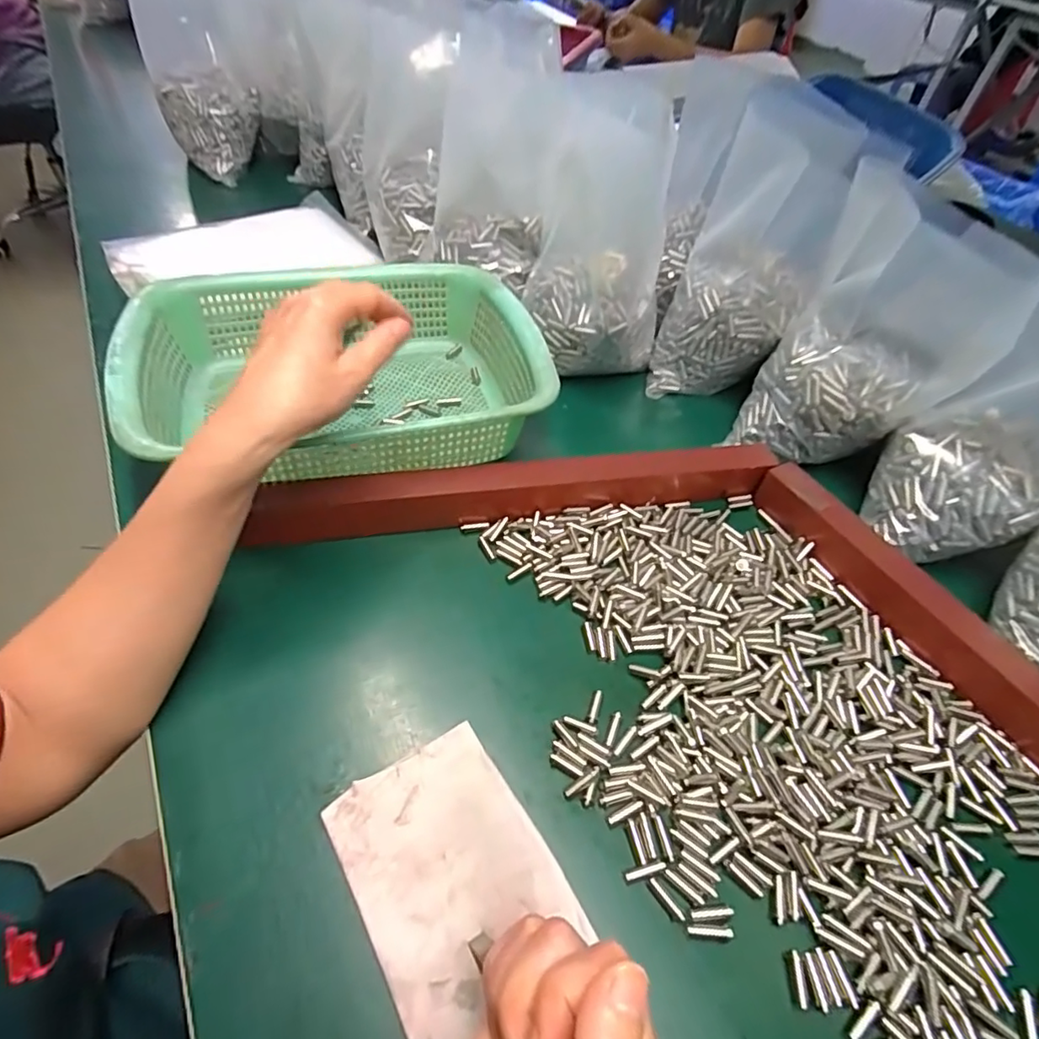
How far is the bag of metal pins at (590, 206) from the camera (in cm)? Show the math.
Opposite edges: (614, 73), (582, 374)
Physical span ≈ 26.3 cm
Span in pixels = √((614 - 582)² + (374 - 73)²) = 303 px
Focal length ≈ 560 px
Depth = focal length × physical span / span in pixels = 560 × 26.3 / 303 = 48.6 cm
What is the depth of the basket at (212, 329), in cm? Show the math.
Opposite edges: (102, 391), (554, 363)
Physical span ≈ 36.2 cm
Span in pixels = √((554 - 102)² + (391 - 363)²) = 453 px
Depth = focal length × physical span / span in pixels = 560 × 36.2 / 453 = 44.8 cm
